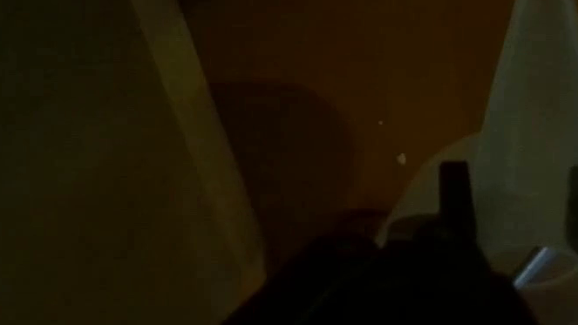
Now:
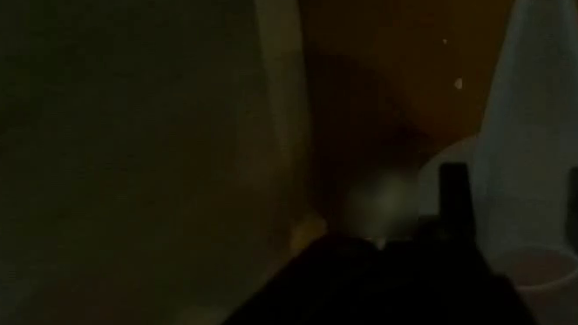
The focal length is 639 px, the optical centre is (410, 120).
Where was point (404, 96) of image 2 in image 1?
[348, 179]
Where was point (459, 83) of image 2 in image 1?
[402, 158]
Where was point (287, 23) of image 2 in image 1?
[213, 136]
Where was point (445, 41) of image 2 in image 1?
[379, 122]
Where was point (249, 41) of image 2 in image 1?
[184, 171]
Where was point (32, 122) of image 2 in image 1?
out of view
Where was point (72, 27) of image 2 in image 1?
[14, 241]
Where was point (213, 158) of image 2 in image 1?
[176, 302]
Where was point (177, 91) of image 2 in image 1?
[129, 255]
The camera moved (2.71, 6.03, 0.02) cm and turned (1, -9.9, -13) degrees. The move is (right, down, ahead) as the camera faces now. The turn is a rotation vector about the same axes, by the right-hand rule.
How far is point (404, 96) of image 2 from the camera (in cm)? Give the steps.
In image 1: (348, 179)
Lens distortion: small
With the camera's turn undone = (348, 179) rotated by (-1, 9.9, 13) degrees = (445, 187)
Parallax in y = 187 − 96 = 91 px
Pixels from centre = 187 − 120 = 67 px
Depth = (focal length × move down − pixels from centre × move ahead) / parallax = (639 × 6.03 − 67 × 0.02) / 91 = (3853.17 − 1.34) / 91 = 3851.83 / 91 = 42.3 cm
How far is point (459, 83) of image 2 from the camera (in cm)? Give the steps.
In image 1: (402, 158)
Lens distortion: small
With the camera's turn undone = (402, 158) rotated by (-1, 9.9, 13) degrees = (503, 179)
Parallax in y = 179 − 83 = 96 px
Pixels from centre = 179 − 120 = 59 px
Depth = (focal length × move down − pixels from centre × move ahead) / parallax = (639 × 6.03 − 59 × 0.02) / 96 = (3853.17 − 1.18) / 96 = 3851.99 / 96 = 40.1 cm
